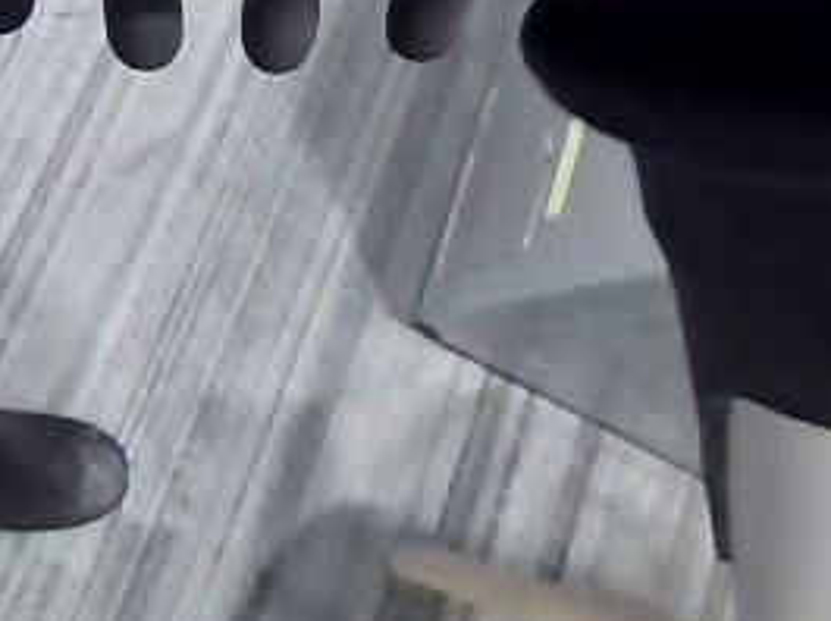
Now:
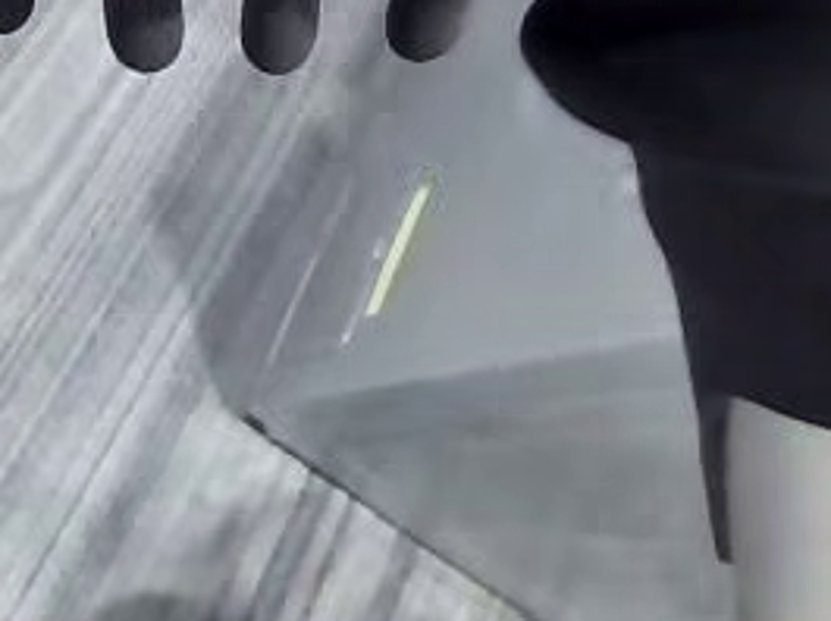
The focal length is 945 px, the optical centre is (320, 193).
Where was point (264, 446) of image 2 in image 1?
[438, 352]
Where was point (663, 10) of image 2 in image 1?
on the gripper
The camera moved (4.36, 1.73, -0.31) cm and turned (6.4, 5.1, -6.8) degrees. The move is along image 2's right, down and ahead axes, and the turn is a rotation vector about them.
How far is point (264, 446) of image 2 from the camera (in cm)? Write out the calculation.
Same point in image 1: (438, 352)
Lens distortion: small
With the camera's turn undone = (438, 352) rotated by (-6.4, -5.1, 6.8) degrees = (329, 470)
Shift in x = 329 - 264 = 65 px
Pixels from centre = 329 - 320 = 9 px
Depth = (focal length * move right - pixels from centre * move ahead) / shift = (945 * 4.36 - 9 * (-0.31)) / 65 = (4120.2 - (-2.79)) / 65 = 4122.99 / 65 = 63.4 cm
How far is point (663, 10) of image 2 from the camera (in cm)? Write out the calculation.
Same point in image 1: it moves with the camera, so can't triangulate
Depth by eye: about 5.9 cm
